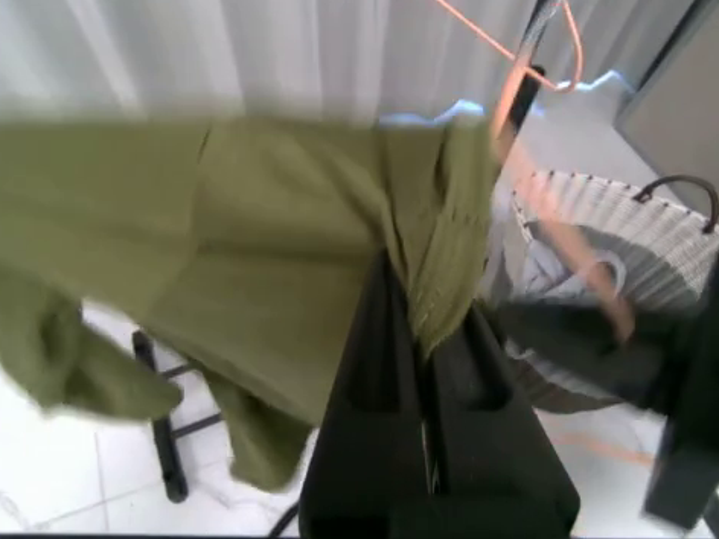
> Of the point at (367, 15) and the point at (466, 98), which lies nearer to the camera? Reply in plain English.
Comparing the point at (367, 15) with the point at (466, 98), the nearer to the camera is the point at (367, 15).
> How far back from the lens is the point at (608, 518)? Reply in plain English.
The camera sees the point at (608, 518) at a depth of 42 inches.
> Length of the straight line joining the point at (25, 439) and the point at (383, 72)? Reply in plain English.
The distance from the point at (25, 439) to the point at (383, 72) is 48 inches.
